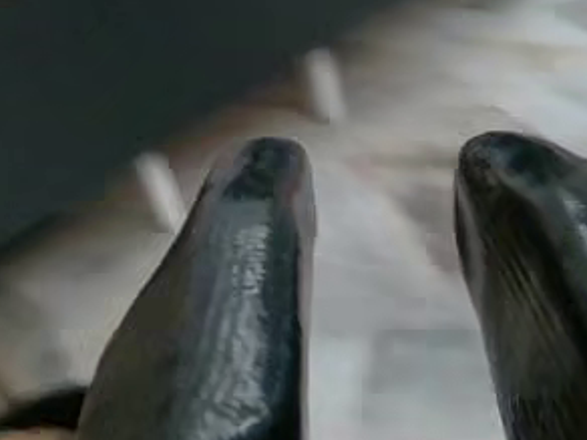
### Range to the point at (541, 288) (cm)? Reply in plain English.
Around 7.0 centimeters.

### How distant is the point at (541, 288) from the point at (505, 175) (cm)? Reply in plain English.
1.5 centimeters or so.

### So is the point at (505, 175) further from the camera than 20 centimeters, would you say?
No

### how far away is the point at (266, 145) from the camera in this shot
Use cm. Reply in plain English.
Roughly 9.0 centimeters.

